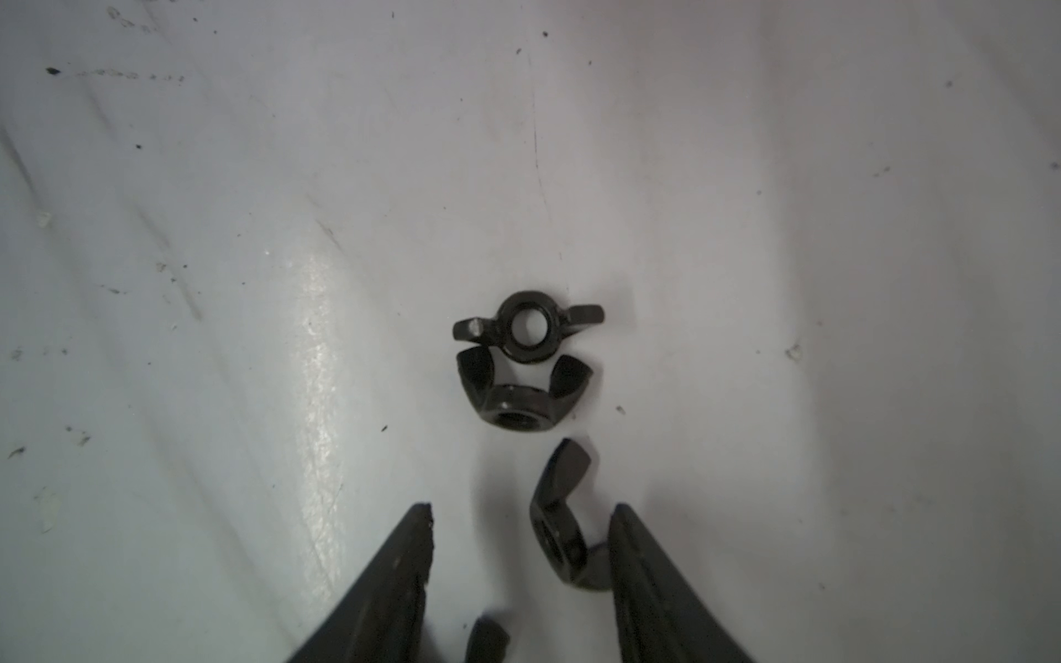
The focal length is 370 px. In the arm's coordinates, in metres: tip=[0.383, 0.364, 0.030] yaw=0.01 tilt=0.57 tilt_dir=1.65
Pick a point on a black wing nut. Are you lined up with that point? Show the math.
Black wing nut: pixel (559, 517)
Where the gripper would land: (524, 507)
Offset right in the image ≈ 0.010 m
Offset up in the image ≈ 0.003 m
Image right, in the arm's axes = (cos(yaw), sin(yaw)) = (cos(0.01), sin(0.01)) = (1.000, 0.010)
Image up, in the arm's axes = (-sin(yaw), cos(yaw)) = (-0.010, 1.000)
Move = offset right * image right + offset up * image up = 0.010 * (1.000, 0.010) + 0.003 * (-0.010, 1.000) = (0.010, 0.003) m
New position = tip + move = (0.383, 0.364) + (0.010, 0.003) = (0.393, 0.367) m
Distance to move = sqrt(0.010^2 + 0.003^2) = 0.010 m
Lined up (within 0.02 m)? 0.010 < 0.02, so yes
